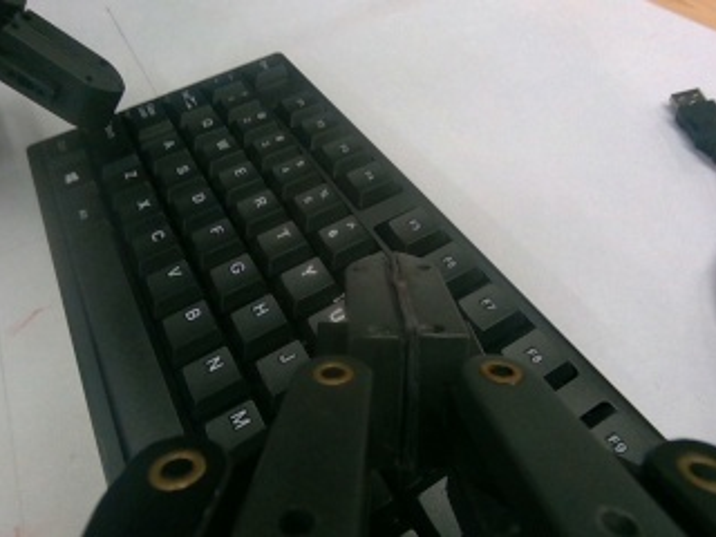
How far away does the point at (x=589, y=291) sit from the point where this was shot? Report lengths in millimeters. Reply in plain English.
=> It's roughly 174 millimeters from the lens.
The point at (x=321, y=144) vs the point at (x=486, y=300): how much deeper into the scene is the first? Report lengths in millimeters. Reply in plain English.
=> The point at (x=321, y=144) sits 52 millimeters further back.
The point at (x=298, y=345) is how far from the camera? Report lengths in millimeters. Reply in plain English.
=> I'd estimate 139 millimeters.
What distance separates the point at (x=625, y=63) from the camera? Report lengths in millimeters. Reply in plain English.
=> 260 millimeters or so.
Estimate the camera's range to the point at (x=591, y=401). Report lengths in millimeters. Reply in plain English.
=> Around 128 millimeters.
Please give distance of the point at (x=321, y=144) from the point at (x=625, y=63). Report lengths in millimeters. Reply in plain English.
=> That's roughly 178 millimeters.
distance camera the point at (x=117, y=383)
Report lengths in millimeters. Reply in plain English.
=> Roughly 137 millimeters from the viewpoint.
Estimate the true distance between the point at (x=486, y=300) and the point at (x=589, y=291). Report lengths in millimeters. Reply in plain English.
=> approx 53 millimeters
